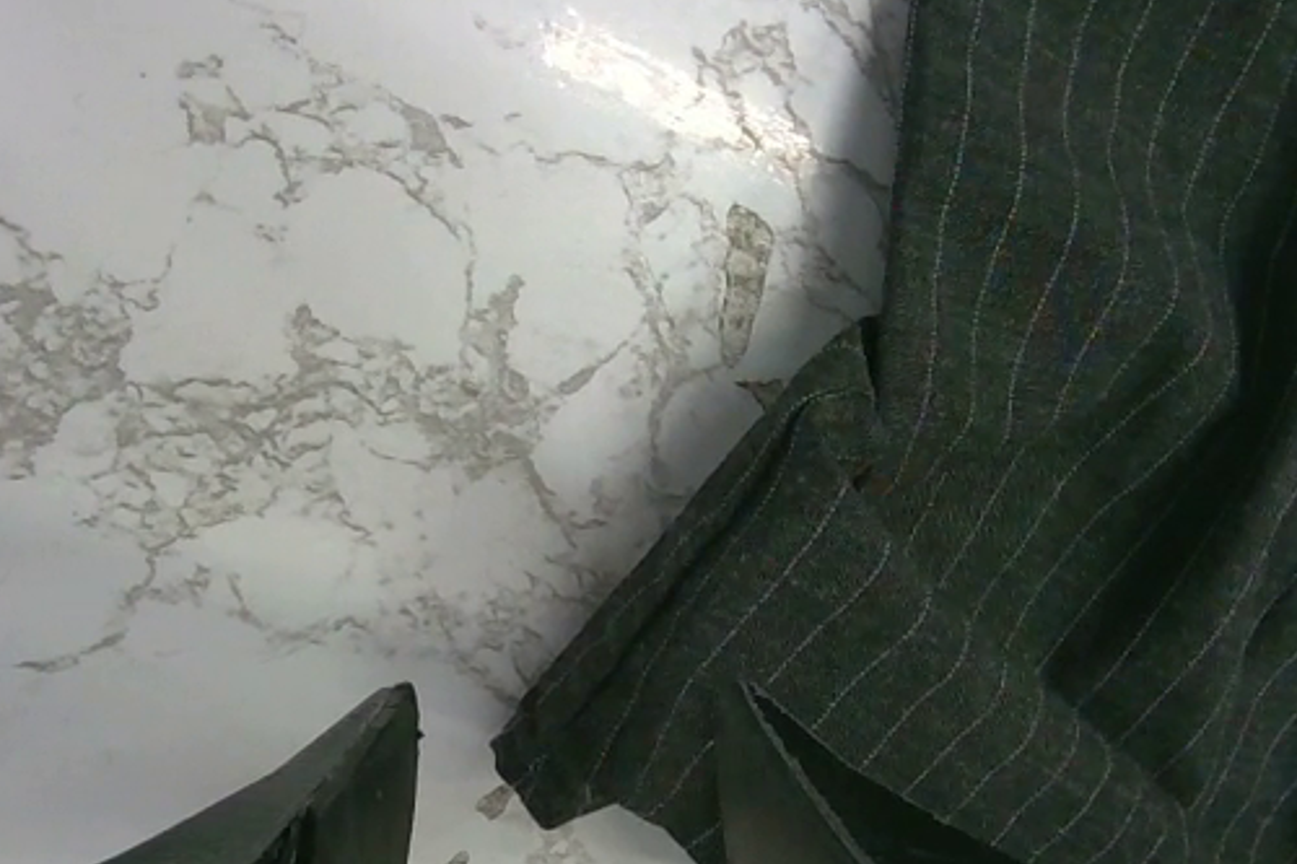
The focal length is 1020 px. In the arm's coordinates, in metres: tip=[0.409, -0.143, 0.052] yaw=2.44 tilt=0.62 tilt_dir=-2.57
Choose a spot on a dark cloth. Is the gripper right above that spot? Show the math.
Dark cloth: pixel (1041, 546)
Spot straight below the gripper: (521, 622)
Gap right in the image ≈ 0.107 m
Gap up in the image ≈ 0.008 m
Image right, in the arm's axes = (cos(yaw), sin(yaw)) = (cos(2.44), sin(2.44)) = (-0.764, 0.645)
Image up, in the arm's axes = (-sin(yaw), cos(yaw)) = (-0.645, -0.764)
Move = gap right * image right + gap up * image up = 0.107 * (-0.764, 0.645) + 0.008 * (-0.645, -0.764) = (-0.087, 0.063) m
Target = tip + move = (0.409, -0.143) + (-0.087, 0.063) = (0.322, -0.080) m
Length of the move = sqrt((-0.087)^2 + 0.063^2) = 0.107 m
Lined up (within 0.02 m)? 0.107 >= 0.02, so no
